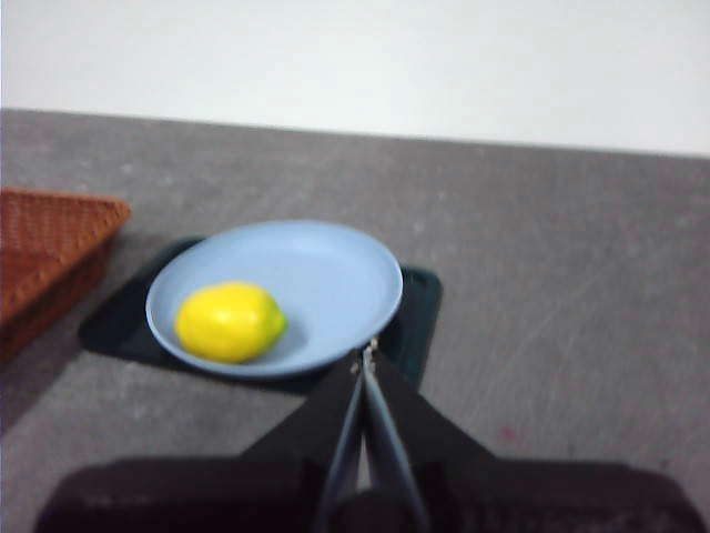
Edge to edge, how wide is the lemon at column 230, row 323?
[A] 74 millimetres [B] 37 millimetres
A
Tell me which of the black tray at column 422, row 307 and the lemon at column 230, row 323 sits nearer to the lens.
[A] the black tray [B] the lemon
B
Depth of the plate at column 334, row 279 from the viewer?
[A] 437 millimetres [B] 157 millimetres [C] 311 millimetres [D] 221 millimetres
A
